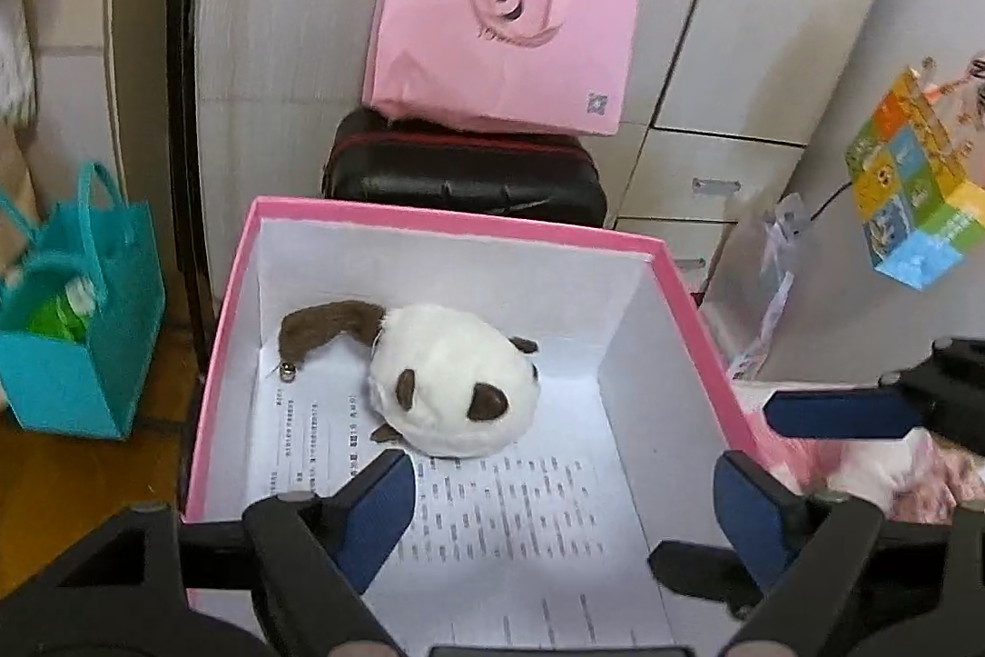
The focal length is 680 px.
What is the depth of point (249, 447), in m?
0.241
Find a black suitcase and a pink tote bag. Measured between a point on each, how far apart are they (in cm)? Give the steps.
Black suitcase: at (410, 164), depth ≈ 64.9 cm
Pink tote bag: at (506, 24), depth ≈ 63.0 cm
Difference in the image plane ≈ 16.6 cm
Depth difference = 64.9 - 63.0 = 1.9 cm
Straight-line distance = sqrt(difference in the image plane^2 + depth difference^2) = sqrt(16.6^2 + 1.9^2) = 16.7 cm
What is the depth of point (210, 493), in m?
0.165
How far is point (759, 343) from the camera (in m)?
1.030
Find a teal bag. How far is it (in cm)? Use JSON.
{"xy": [83, 389], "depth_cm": 55.9}
